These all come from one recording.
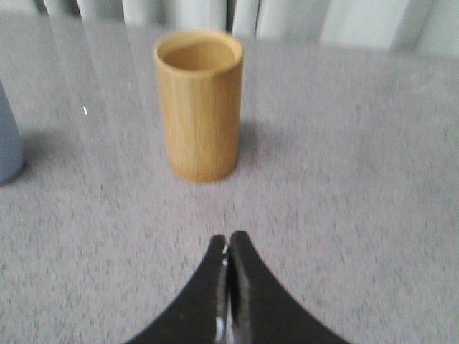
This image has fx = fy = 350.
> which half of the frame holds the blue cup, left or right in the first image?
left
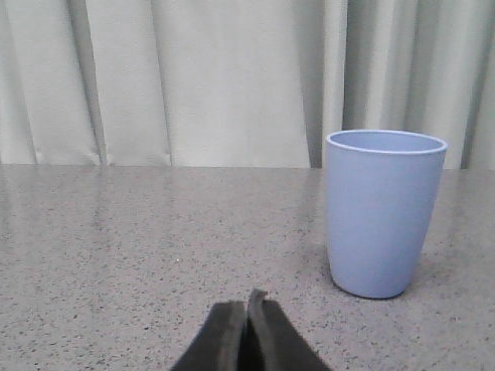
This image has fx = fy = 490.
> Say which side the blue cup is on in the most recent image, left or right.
right
